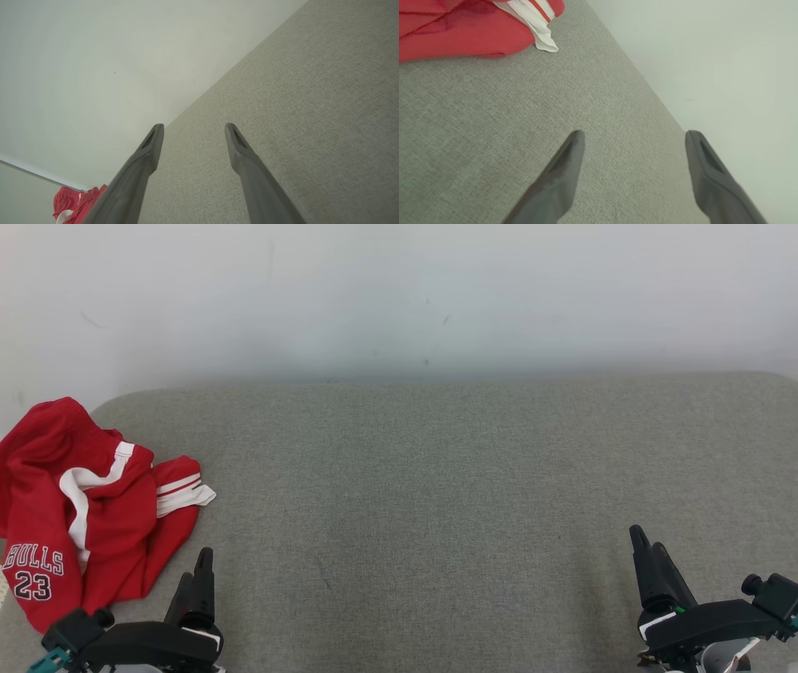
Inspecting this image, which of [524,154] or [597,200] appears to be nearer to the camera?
[524,154]

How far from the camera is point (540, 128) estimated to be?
20.0 cm

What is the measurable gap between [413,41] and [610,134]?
0.551 feet

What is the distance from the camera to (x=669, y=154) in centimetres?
34.3

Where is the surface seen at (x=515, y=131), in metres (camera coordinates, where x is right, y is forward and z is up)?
(-0.056, 0.184, -0.014)

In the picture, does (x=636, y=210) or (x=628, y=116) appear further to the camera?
(x=628, y=116)

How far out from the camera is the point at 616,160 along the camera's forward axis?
0.808 feet

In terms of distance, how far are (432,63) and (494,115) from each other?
4.6 centimetres

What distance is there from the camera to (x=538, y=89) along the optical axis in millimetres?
215

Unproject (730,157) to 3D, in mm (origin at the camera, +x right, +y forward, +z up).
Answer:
(379, 691, -132)

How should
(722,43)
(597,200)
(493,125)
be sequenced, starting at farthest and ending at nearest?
(722,43) > (597,200) > (493,125)

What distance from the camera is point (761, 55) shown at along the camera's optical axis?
51.3 centimetres

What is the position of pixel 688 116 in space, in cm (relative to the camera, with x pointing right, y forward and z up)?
(23.6, 64.6, -1.1)

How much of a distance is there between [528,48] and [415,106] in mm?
101

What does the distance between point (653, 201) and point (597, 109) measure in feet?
0.37

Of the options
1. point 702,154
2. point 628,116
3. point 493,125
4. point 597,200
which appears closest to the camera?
point 702,154

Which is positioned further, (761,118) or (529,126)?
(761,118)

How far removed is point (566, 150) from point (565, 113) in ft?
0.44

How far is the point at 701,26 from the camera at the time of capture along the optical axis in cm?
51.1

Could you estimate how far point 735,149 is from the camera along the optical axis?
2.205ft

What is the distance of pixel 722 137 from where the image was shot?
66.2 cm

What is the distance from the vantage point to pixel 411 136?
0.470 feet

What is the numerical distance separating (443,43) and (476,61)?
0.03m
